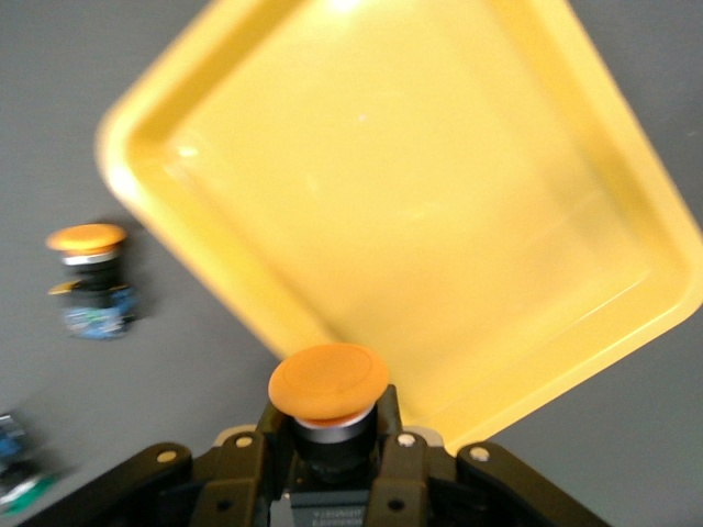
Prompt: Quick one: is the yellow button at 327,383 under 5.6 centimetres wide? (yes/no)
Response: yes

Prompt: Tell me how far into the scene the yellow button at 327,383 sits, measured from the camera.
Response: approx. 12.9 centimetres

